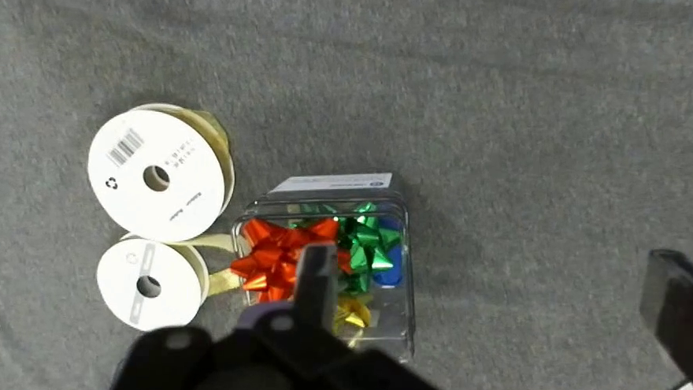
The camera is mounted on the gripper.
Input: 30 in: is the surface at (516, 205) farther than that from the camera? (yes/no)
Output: no
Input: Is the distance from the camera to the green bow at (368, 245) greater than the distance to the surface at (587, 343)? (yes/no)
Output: no
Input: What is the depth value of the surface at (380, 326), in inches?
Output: about 14.6 in
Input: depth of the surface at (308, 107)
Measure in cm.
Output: about 41.2 cm
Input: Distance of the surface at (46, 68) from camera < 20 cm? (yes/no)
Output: no
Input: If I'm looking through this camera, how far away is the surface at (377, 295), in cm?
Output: about 36.6 cm
